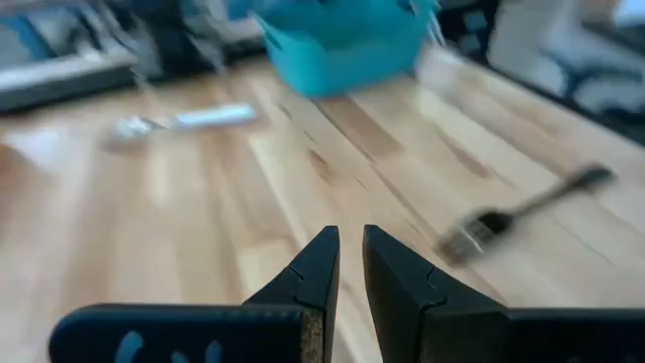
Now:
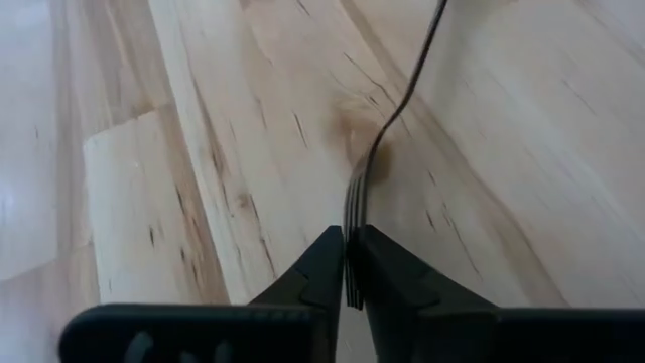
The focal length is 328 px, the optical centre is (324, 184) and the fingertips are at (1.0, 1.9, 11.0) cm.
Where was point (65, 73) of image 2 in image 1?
[217, 214]
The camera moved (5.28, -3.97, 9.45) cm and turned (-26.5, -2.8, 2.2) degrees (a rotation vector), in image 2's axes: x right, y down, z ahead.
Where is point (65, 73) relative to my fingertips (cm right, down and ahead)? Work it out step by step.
In image 1: (217, 214)
Lens distortion: small
Without the rotation = (217, 214) rotated by (26.5, 2.8, -2.2) degrees = (227, 61)
Shift in x = 227 − 65 = 162 px
Pixels from centre = 227 − 324 = -97 px
Depth = (focal length × move right − pixels from centre × move ahead) / shift = (328 × 5.28 − (-97) × 9.45) / 162 = (1731.84 − (-916.65)) / 162 = 2648.49 / 162 = 16.3 cm
Right of the camera ≈ -13.1 cm
Down from the camera ≈ -5.6 cm
Offset = (right, down, depth) − fingertips = (-13.1, -5.6, 16.3) − (1.0, 1.9, 11.0) = (-14.1, -7.5, 5.3) cm
Between the fingers? no
